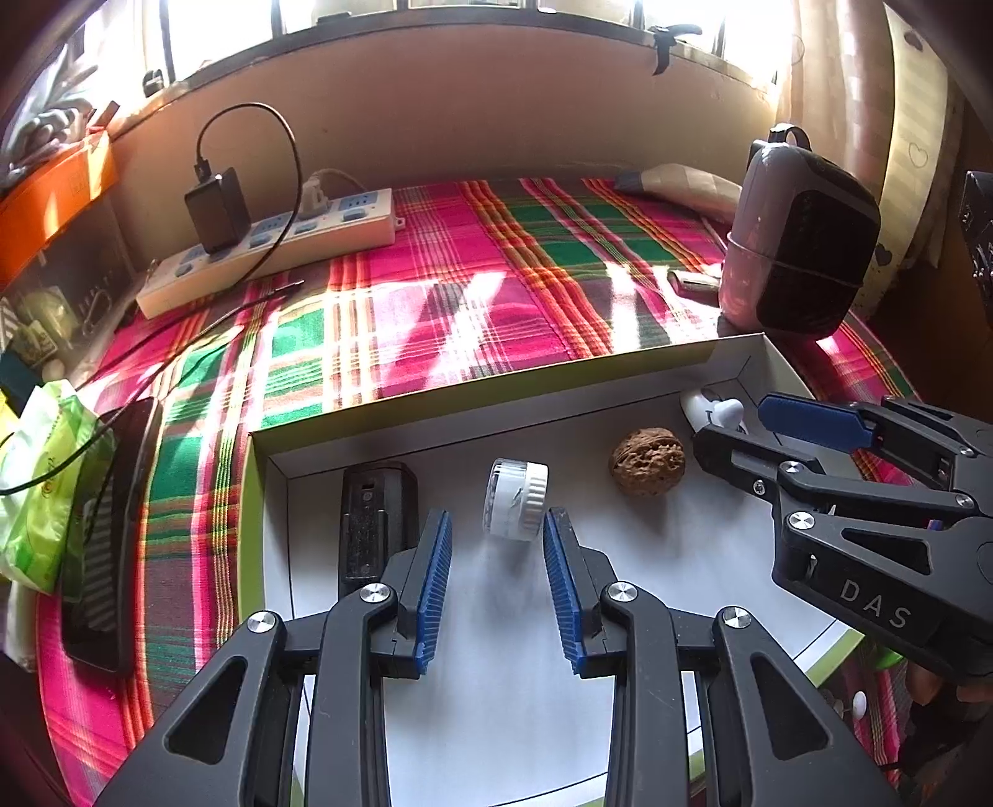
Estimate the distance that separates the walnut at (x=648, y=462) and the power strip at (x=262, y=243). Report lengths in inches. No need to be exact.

12 in

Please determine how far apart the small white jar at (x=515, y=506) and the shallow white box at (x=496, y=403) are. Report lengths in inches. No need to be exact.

2 in

